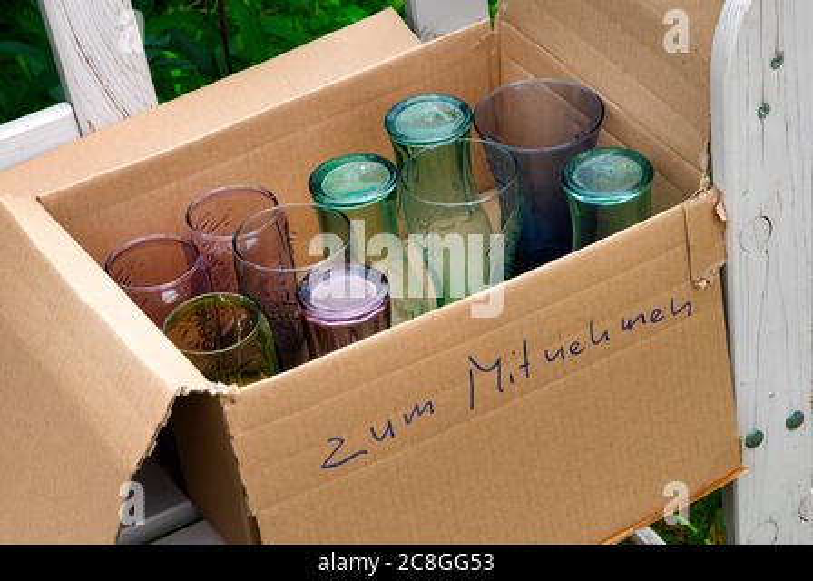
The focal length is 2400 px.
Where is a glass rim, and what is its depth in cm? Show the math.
Location: (550, 84)
Edge pixels: (474, 113), (605, 113)
Size in pixels = 605 - 474 = 131 px
Actual size: about 8.9 cm
Depth = focal length * actual size / size in pixels = 2400 * 8.9 / 131 = 163.1 cm
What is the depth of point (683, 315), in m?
1.538
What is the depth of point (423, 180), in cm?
160.7
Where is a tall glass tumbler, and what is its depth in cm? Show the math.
Location: (543, 155)
Edge pixels: (541, 80), (543, 264)
Size in pixels = sqrt((543 - 541)^2 + (264 - 80)^2) = 184 px
Actual size: about 12.5 cm
Depth = focal length * actual size / size in pixels = 2400 * 12.5 / 184 = 163.0 cm
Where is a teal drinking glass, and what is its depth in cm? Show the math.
Location: (463, 215)
Edge pixels: (460, 140), (467, 295)
Size in pixels = sqrt((467 - 460)^2 + (295 - 140)^2) = 155 px
Actual size: about 10.1 cm
Depth = focal length * actual size / size in pixels = 2400 * 10.1 / 155 = 156.4 cm
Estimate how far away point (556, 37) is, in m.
1.651
